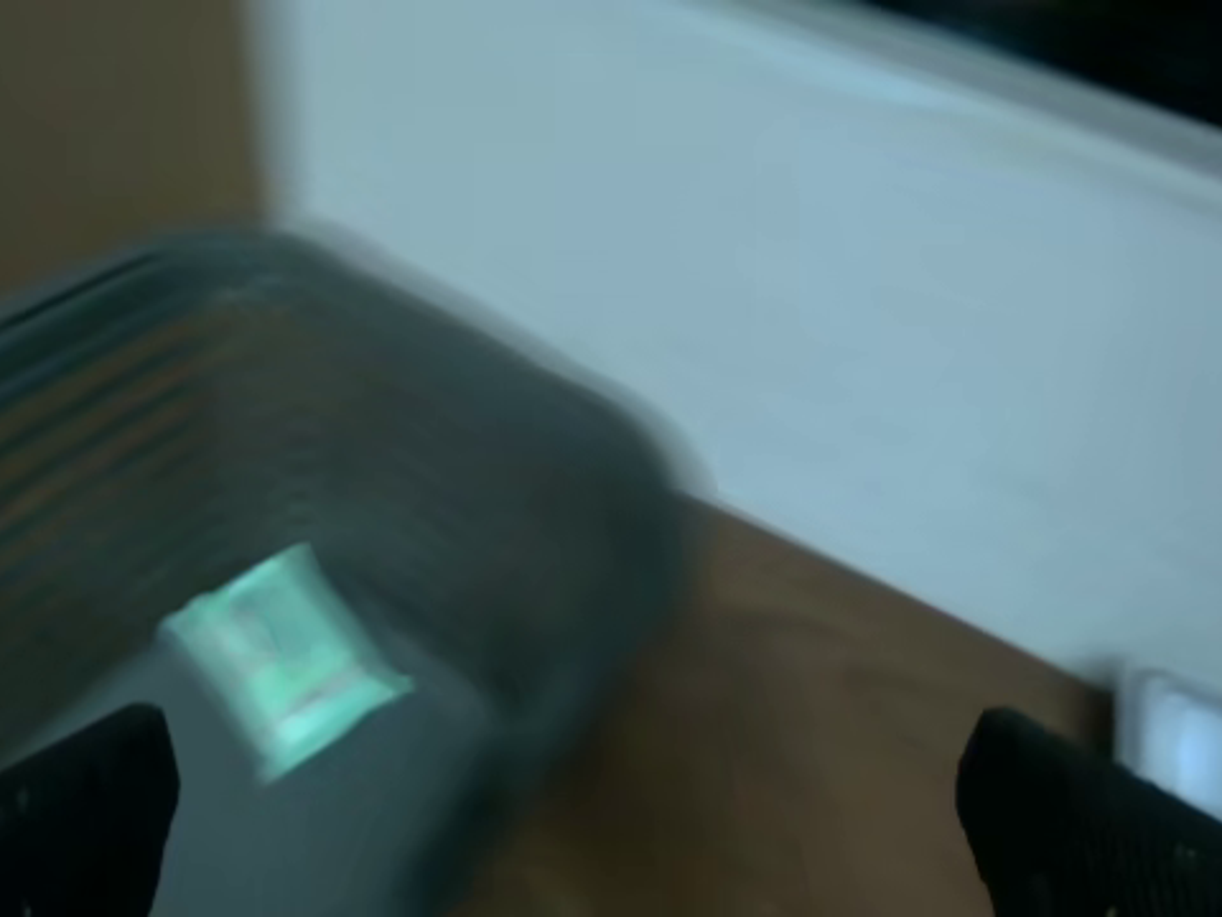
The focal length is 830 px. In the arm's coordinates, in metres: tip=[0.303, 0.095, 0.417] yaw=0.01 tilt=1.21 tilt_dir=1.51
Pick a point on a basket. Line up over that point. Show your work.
Basket: pixel (454, 510)
Where the gripper would land: below the image
Offset right in the image ≈ -0.009 m
Offset up in the image ≈ 0.244 m
Image right, in the arm's axes = (cos(yaw), sin(yaw)) = (cos(0.01), sin(0.01)) = (1.000, 0.010)
Image up, in the arm's axes = (-sin(yaw), cos(yaw)) = (-0.010, 1.000)
Move = offset right × image right + offset up × image up = -0.009 × (1.000, 0.010) + 0.244 × (-0.010, 1.000) = (-0.011, 0.244) m
New position = tip + move = (0.303, 0.095) + (-0.011, 0.244) = (0.292, 0.339) m
Length of the move = √((-0.011)² + 0.244²) = 0.244 m
Lined up already (within 0.02 m)? 0.244 ≥ 0.02, so no
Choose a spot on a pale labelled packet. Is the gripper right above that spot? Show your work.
Pale labelled packet: pixel (273, 666)
Where the gripper would land: below the image
Offset right in the image ≈ -0.102 m
Offset up in the image ≈ 0.207 m
Image right, in the arm's axes = (cos(yaw), sin(yaw)) = (cos(0.01), sin(0.01)) = (1.000, 0.010)
Image up, in the arm's axes = (-sin(yaw), cos(yaw)) = (-0.010, 1.000)
Move = offset right × image right + offset up × image up = -0.102 × (1.000, 0.010) + 0.207 × (-0.010, 1.000) = (-0.104, 0.206) m
New position = tip + move = (0.303, 0.095) + (-0.104, 0.206) = (0.199, 0.301) m
Length of the move = √((-0.104)² + 0.206²) = 0.231 m
Lined up (within 0.02 m)? 0.231 ≥ 0.02, so no
